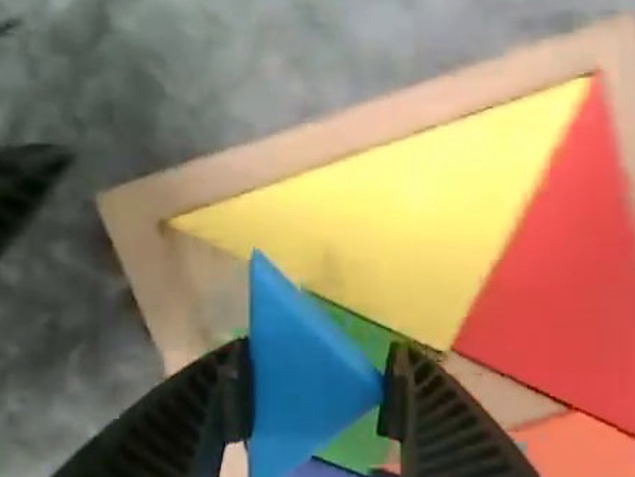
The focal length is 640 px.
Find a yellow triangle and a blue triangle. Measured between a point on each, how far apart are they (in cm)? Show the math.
Yellow triangle: at (396, 230), depth ≈ 14.5 cm
Blue triangle: at (318, 384), depth ≈ 12.1 cm
Offset across the image ≈ 3.5 cm
Depth offset = 14.5 − 12.1 = 2.4 cm
Distance = √(offset across the image² + depth offset²) = √(3.5² + 2.4²) = 4.2 cm
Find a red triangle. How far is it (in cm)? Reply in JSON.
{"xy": [560, 320], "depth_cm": 15.1}
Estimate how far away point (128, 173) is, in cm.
14.8
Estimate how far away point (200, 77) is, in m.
0.14
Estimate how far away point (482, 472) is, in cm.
9.1
